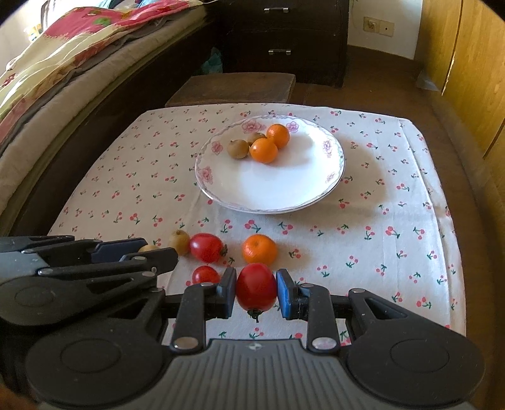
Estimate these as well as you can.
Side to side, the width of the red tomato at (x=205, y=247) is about 3.4 cm.
